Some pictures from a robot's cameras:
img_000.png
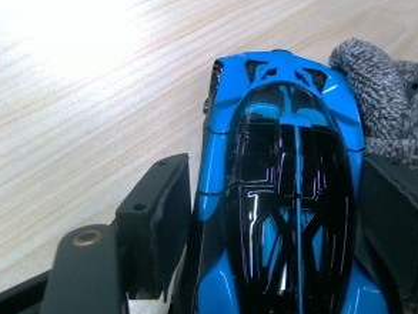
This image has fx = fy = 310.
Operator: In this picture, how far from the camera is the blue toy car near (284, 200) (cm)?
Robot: About 8.1 cm.
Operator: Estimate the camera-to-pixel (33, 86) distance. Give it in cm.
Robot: About 15.6 cm.
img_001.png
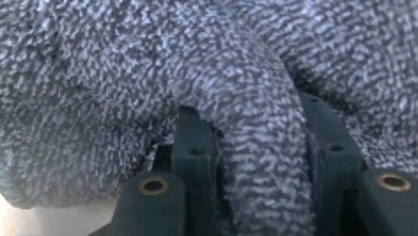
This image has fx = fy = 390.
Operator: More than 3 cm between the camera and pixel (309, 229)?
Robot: Yes.
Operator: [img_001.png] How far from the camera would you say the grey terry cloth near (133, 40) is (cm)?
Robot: About 8.1 cm.
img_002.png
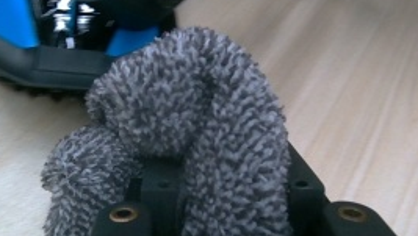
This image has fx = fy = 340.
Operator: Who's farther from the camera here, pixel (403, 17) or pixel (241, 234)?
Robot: Pixel (403, 17).
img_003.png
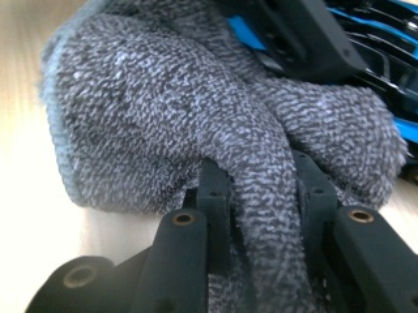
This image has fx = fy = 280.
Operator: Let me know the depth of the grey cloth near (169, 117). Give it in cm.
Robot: About 8.4 cm.
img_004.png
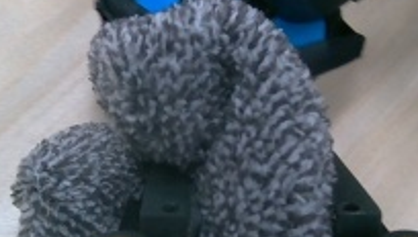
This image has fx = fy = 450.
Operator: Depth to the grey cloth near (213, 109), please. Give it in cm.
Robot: About 7.8 cm.
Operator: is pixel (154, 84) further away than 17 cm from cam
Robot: No.
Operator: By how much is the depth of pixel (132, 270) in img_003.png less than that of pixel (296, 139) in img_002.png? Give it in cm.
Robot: 7.9 cm.
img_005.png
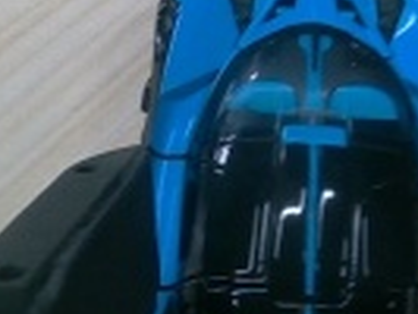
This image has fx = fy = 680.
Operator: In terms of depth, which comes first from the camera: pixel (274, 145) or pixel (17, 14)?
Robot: Pixel (274, 145).
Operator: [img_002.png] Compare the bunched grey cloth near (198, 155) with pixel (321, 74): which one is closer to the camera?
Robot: The bunched grey cloth near (198, 155).
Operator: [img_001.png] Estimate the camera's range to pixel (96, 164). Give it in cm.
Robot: About 9.3 cm.
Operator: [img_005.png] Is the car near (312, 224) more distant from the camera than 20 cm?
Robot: No.
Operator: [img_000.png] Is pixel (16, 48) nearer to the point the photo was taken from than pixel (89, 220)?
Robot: No.
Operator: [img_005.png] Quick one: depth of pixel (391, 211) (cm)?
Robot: About 11.7 cm.
